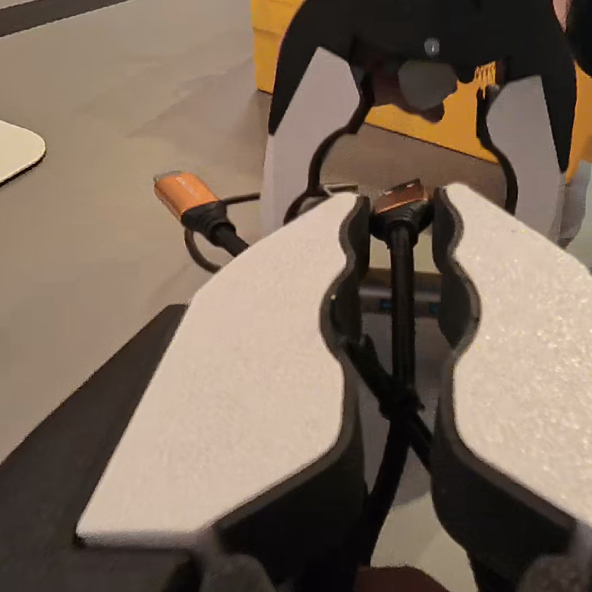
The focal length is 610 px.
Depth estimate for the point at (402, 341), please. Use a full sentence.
The camera's distance to the point at (402, 341) comes out to 0.113 m.

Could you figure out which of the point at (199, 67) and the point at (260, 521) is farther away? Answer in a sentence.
Between the point at (199, 67) and the point at (260, 521), the one lying at greater depth is the point at (199, 67).

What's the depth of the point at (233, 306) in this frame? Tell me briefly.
The point at (233, 306) sits 0.097 m from the camera.

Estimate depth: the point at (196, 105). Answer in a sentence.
The point at (196, 105) appears at a camera distance of 0.474 m.

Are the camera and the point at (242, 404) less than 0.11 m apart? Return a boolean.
true

